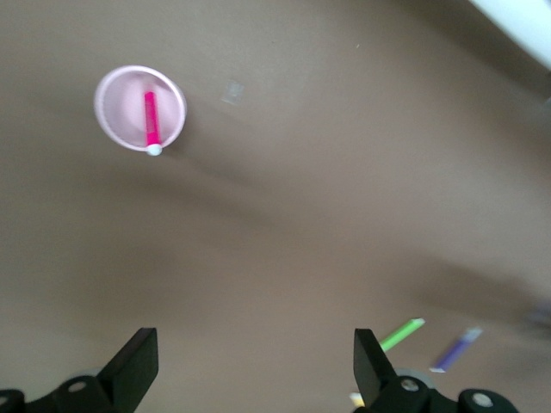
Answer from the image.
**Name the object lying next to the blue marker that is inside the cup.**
The marker in the cup is pink, not blue, and nothing else is in there with it.

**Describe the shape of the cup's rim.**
Round

**Is the marker at (152, 120) or the surface at (138, 207) the nearer one?**
the marker at (152, 120)

**please estimate depth for the cup at (121, 95)
Answer in m.**
0.437 metres

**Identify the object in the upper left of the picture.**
It is a pale pink cup with a marker in it.

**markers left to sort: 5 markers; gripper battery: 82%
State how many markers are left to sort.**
There are 5 markers left to sort.

